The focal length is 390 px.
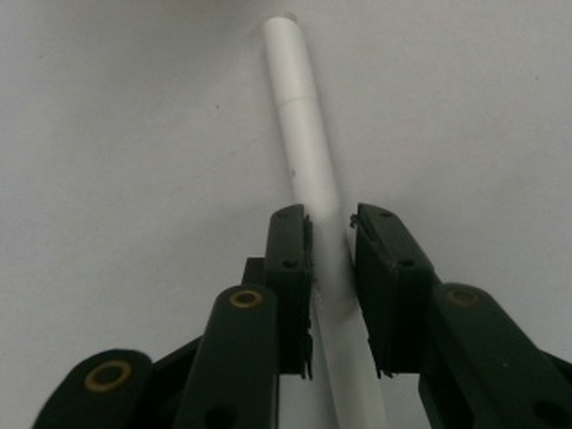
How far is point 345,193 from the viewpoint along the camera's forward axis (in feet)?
0.389

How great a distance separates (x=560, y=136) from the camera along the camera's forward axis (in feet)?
0.391

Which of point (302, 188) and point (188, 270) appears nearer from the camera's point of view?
point (302, 188)

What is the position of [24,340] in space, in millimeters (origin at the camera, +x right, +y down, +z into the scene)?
(-78, 38, 115)

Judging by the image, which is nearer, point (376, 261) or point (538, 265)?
point (376, 261)

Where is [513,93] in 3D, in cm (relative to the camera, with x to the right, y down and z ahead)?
(7.2, -3.8, 12.1)

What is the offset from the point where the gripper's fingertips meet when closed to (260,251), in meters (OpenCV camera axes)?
(-0.019, 0.003, 0.004)

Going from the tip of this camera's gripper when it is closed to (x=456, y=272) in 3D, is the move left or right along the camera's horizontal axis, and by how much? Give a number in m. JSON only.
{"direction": "right", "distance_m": 0.040}

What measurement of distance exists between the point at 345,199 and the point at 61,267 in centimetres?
8.9

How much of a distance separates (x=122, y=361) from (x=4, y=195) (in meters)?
0.092

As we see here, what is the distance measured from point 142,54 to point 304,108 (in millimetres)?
64

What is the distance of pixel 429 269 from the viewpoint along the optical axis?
0.070 metres

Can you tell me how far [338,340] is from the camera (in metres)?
0.090

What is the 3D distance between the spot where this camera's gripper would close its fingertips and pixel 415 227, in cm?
2.9

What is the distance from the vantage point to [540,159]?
11.8 centimetres

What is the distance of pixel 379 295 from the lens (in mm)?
77

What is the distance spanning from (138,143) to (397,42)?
0.291ft

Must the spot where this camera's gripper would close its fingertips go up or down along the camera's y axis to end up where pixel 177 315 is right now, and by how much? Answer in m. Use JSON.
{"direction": "down", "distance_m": 0.022}

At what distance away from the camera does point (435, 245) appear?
0.381 feet

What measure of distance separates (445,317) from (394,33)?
98 mm

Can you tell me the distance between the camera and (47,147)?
0.122 m

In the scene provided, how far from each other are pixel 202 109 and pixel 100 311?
69 mm

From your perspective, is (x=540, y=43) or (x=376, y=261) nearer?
(x=376, y=261)

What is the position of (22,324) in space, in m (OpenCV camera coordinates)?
(-0.079, 0.033, 0.116)

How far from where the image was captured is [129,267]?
0.117 metres
